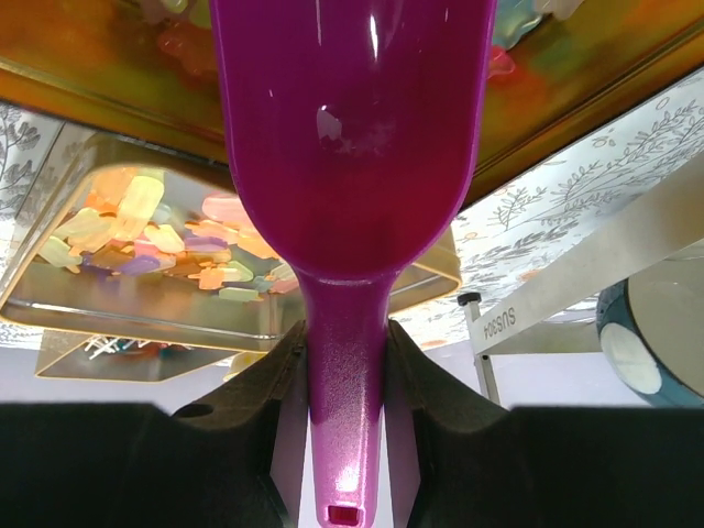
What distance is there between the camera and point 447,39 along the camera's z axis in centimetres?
8.4

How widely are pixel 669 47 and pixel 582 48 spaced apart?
28mm

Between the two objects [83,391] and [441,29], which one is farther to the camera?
[83,391]

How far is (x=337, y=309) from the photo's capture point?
0.360ft

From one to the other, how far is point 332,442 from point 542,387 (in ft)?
1.811

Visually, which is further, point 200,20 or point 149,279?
point 149,279

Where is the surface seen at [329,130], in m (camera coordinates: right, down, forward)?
(-0.005, -0.030, 0.093)

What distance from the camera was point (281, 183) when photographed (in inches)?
3.86

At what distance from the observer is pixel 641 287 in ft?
0.776

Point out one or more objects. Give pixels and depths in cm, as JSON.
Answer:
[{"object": "scoop", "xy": [352, 132], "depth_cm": 9.3}]

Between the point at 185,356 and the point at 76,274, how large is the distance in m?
0.197

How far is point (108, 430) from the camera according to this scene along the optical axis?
3.3 cm

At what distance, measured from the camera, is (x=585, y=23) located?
0.433ft

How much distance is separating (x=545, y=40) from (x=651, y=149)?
130mm

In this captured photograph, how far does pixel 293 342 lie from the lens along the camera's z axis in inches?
4.50

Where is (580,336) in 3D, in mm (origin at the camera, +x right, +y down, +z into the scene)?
(218, 64, 410)

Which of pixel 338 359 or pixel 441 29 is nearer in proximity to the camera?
pixel 441 29

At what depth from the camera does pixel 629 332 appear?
0.228 meters
